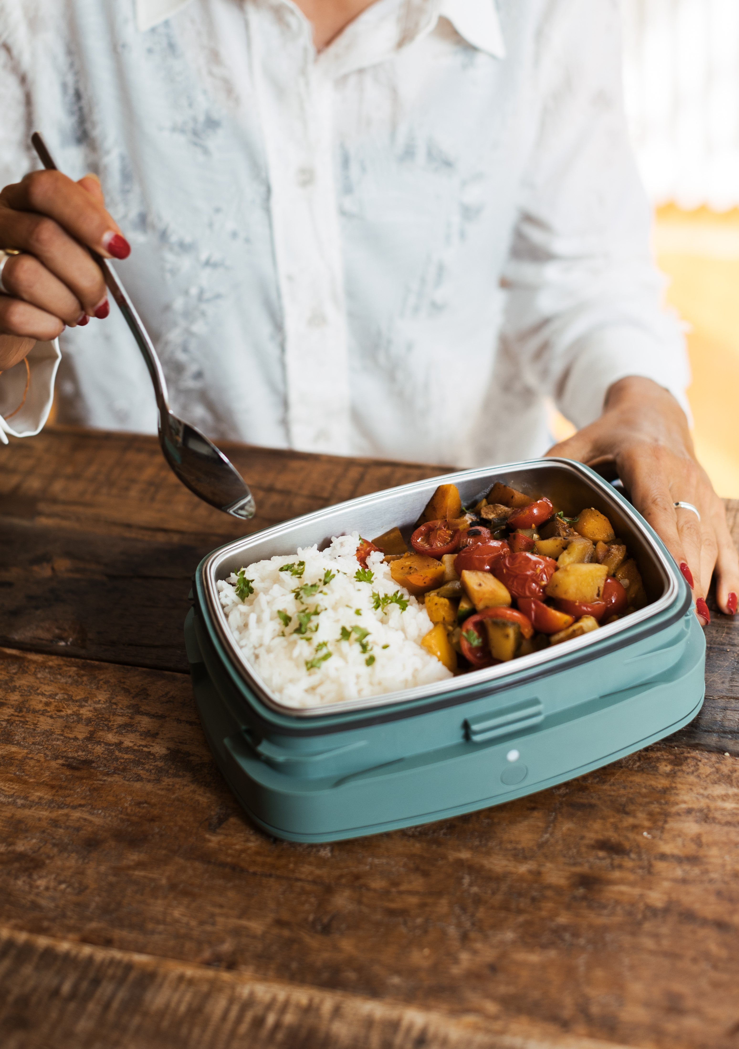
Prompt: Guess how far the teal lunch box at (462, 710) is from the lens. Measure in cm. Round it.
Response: Maybe 41 cm.

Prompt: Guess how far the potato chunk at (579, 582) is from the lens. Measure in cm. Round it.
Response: Maybe 46 cm.

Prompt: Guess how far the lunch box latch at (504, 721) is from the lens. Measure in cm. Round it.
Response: Maybe 42 cm.

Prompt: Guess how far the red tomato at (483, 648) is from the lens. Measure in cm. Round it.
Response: Maybe 44 cm.

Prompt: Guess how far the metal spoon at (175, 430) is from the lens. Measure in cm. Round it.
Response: Maybe 54 cm.

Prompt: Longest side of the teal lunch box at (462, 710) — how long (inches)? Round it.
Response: Maybe 8 in.

